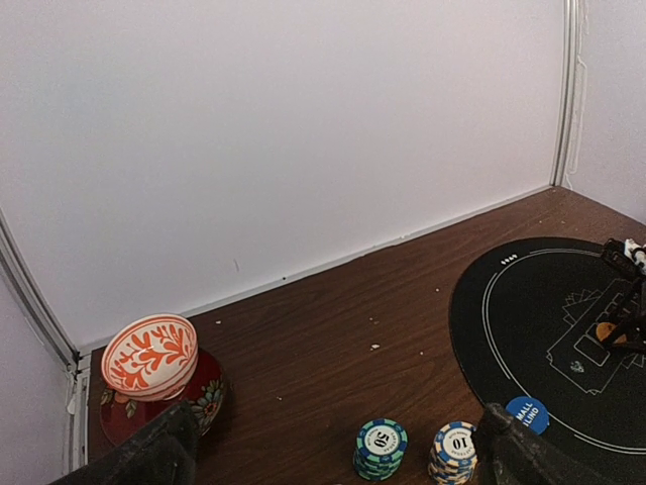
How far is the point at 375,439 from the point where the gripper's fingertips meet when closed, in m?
0.177

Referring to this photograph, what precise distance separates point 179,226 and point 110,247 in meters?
0.102

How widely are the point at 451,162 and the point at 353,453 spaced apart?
527 millimetres

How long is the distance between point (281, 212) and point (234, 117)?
0.508 ft

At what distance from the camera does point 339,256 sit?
57.5 centimetres

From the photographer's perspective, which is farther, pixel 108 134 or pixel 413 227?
pixel 413 227

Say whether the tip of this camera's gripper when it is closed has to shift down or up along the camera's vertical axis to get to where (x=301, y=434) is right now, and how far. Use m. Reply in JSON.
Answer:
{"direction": "down", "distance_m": 0.123}

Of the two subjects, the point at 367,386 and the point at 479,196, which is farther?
the point at 479,196

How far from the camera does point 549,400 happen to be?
0.286 metres

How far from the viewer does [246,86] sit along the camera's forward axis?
15.35 inches

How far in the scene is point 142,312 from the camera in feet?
1.487

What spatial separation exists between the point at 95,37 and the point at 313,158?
0.340 metres

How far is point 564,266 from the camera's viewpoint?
47.8 cm

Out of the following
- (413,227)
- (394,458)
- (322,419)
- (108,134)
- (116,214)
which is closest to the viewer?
(394,458)

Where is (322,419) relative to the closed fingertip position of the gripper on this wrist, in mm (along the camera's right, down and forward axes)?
(-11, 112, 216)

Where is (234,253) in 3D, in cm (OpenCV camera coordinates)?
(-14.4, 0.1, 48.6)

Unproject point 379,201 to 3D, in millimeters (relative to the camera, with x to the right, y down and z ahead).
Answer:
(78, -85, 565)

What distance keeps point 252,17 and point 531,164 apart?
2.358ft

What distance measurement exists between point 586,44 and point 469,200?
0.559 metres

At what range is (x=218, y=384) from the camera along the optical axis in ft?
1.094

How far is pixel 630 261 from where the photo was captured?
0.280 m

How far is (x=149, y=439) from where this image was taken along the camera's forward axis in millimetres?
70

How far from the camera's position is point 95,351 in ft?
1.359

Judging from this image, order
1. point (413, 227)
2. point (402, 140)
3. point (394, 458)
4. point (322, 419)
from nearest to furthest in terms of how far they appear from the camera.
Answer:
point (394, 458) → point (322, 419) → point (402, 140) → point (413, 227)

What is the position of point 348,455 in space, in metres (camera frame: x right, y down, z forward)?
(0.015, 0.185, 0.274)

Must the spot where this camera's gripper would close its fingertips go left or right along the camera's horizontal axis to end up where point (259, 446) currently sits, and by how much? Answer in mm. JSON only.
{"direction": "left", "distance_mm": 71}

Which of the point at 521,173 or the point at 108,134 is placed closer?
the point at 108,134
